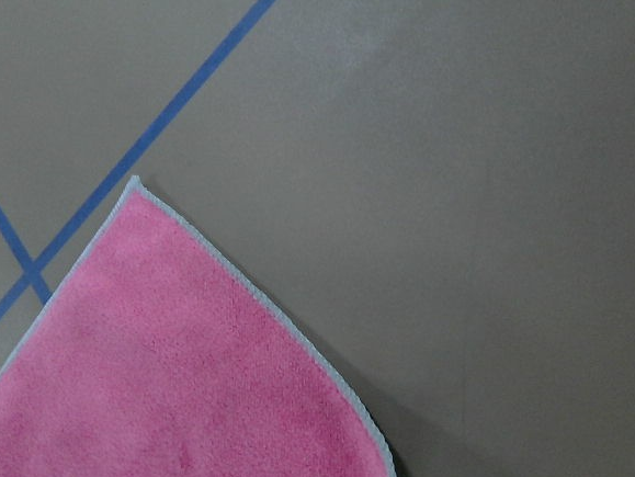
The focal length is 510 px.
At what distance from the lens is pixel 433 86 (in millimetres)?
257

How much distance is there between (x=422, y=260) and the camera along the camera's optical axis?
0.246 m

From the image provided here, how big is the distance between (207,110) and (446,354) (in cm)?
19.5

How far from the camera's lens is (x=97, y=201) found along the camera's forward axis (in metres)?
0.326

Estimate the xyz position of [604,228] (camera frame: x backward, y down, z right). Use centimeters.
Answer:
(-22.0, -0.4, 12.4)

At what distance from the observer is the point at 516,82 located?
0.242 metres

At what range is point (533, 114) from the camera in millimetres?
237

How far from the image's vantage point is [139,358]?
0.291 meters

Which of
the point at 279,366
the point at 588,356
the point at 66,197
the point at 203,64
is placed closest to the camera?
the point at 588,356

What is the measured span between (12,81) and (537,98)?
361 mm

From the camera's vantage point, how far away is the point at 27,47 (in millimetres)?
374

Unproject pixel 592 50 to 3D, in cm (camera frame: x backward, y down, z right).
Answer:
(-23.2, -8.5, 12.5)

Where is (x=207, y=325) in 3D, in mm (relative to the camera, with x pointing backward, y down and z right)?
(-278, 48, -61)

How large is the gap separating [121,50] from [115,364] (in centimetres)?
20.5

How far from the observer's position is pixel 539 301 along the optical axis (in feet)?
0.738

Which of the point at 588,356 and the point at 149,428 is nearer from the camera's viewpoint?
the point at 588,356

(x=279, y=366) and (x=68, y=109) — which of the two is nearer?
(x=279, y=366)

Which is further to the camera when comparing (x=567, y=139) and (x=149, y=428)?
(x=149, y=428)

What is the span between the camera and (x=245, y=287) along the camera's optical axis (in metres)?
0.275

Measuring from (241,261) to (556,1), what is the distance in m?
0.203

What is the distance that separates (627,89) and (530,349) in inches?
4.81

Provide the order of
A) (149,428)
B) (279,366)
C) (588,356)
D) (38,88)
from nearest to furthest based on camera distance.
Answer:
(588,356) < (279,366) < (149,428) < (38,88)

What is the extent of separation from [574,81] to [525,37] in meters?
0.032
